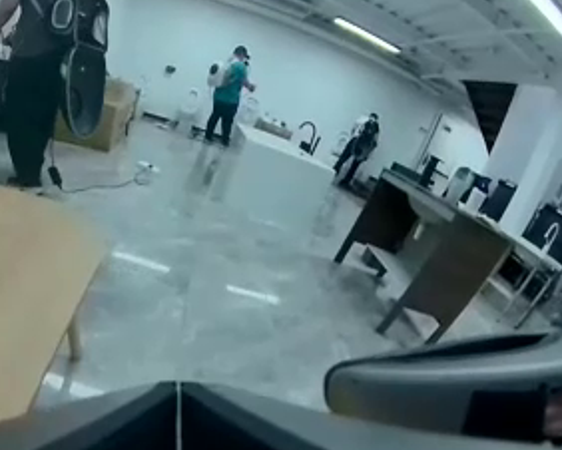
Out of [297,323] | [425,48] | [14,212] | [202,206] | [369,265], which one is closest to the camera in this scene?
[14,212]

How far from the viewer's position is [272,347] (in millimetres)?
1163

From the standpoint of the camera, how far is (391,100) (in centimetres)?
555.1

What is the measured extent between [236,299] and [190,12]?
16.766ft

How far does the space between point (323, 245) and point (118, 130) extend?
2.238m

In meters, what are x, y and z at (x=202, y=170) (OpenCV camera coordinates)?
(-0.818, -0.597, 3.117)

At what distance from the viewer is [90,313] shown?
0.844 m

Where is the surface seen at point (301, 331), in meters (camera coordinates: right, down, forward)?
(0.108, 0.475, 1.345)

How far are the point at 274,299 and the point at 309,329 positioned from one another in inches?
8.82

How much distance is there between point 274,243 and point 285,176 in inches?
22.71

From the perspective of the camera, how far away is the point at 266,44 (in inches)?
189.89

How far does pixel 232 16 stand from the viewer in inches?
178.71

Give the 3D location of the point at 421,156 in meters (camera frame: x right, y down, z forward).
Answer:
(2.797, -1.328, 6.023)

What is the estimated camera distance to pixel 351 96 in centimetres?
541.2

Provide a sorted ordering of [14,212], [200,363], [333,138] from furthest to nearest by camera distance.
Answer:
[333,138] → [200,363] → [14,212]

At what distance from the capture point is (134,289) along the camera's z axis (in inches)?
41.68

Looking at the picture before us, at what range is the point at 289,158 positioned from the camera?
7.627 feet

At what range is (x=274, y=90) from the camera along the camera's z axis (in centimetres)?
512.7

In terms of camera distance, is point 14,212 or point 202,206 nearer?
point 14,212

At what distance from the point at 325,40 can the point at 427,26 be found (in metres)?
1.675

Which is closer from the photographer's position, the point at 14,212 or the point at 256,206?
the point at 14,212

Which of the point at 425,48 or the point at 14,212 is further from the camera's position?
the point at 425,48

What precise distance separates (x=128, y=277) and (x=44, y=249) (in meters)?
0.740
